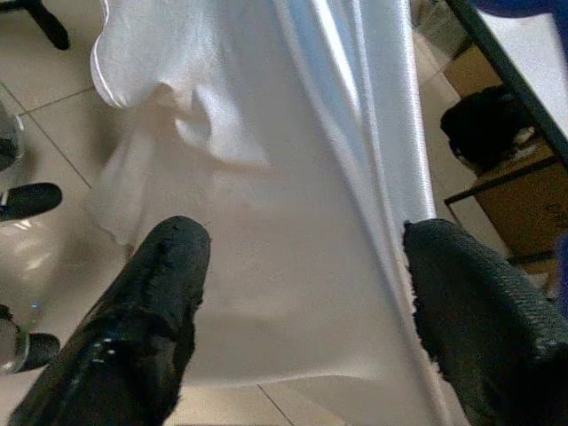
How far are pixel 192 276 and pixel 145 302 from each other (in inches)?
0.61

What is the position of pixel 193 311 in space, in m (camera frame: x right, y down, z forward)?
(-0.020, 0.022, 0.077)

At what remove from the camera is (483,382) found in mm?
64

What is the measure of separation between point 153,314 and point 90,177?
2.838 feet

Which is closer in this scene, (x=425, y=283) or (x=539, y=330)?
(x=539, y=330)

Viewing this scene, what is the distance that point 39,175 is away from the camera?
768mm

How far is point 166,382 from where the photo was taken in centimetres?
6.5

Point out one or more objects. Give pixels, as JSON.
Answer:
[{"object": "shirt", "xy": [294, 177]}]

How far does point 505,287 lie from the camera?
0.064 m

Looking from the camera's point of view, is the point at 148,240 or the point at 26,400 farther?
the point at 148,240

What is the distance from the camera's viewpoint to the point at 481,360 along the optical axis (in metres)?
0.064

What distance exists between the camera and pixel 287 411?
0.859m

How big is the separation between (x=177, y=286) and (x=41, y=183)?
839 mm

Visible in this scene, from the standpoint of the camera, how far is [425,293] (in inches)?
3.42

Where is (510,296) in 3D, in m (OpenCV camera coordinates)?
(0.040, 0.015, 0.063)

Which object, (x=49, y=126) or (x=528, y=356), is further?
(x=49, y=126)

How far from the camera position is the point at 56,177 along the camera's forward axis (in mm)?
780

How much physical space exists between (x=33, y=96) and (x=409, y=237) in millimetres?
983
